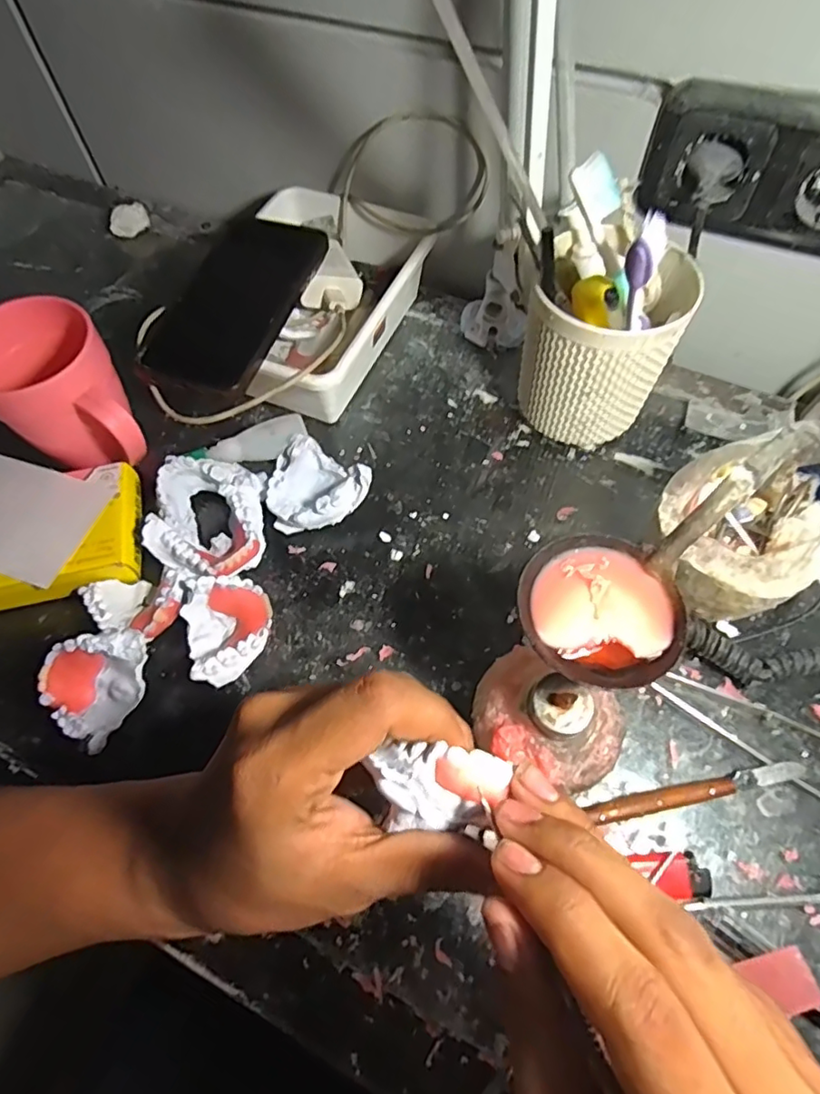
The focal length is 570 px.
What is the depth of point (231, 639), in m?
0.330
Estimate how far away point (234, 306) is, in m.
0.399
